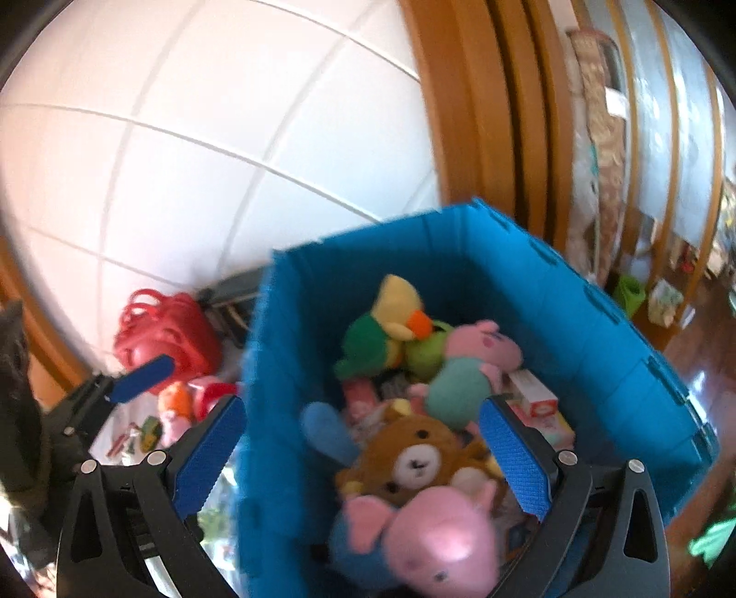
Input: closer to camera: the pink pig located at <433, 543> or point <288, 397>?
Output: the pink pig located at <433, 543>
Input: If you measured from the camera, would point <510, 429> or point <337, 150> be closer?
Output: point <510, 429>
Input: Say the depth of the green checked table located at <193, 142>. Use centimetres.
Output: I can't spot any green checked table.
